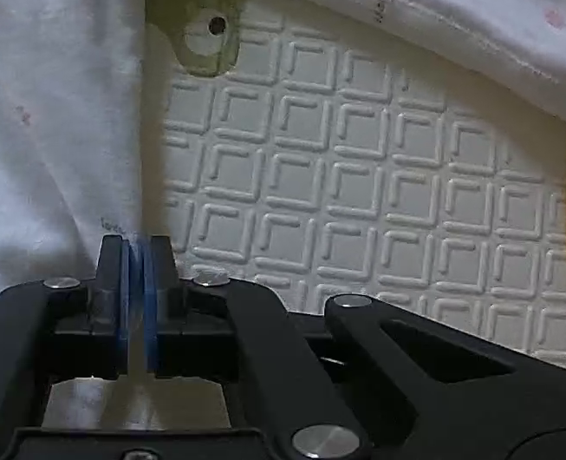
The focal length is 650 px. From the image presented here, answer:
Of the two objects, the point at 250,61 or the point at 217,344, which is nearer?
the point at 217,344

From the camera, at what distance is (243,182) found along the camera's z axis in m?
0.19

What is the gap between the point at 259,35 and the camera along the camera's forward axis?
0.19 metres

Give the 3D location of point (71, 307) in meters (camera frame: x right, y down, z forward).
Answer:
(-0.033, 0.013, 0.101)

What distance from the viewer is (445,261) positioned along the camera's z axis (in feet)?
0.62

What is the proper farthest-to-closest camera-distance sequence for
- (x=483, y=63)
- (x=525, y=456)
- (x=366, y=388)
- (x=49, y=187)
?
(x=483, y=63), (x=49, y=187), (x=366, y=388), (x=525, y=456)

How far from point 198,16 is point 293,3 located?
0.03 metres

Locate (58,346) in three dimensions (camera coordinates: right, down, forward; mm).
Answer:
(-33, 19, 94)

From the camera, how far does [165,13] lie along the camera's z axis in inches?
7.50

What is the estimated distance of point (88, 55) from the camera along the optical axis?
0.17m

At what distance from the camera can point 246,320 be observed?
0.310 ft

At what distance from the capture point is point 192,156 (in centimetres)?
18.7

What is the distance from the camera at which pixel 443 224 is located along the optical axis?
192mm

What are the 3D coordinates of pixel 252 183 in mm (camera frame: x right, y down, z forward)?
(-9, -13, 188)

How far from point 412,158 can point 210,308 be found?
0.11 meters

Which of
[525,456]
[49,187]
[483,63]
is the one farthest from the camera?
[483,63]

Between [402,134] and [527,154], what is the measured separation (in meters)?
0.04

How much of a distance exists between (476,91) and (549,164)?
34 mm

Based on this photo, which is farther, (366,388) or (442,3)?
(442,3)

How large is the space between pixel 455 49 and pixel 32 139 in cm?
12.7

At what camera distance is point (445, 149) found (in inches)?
7.64
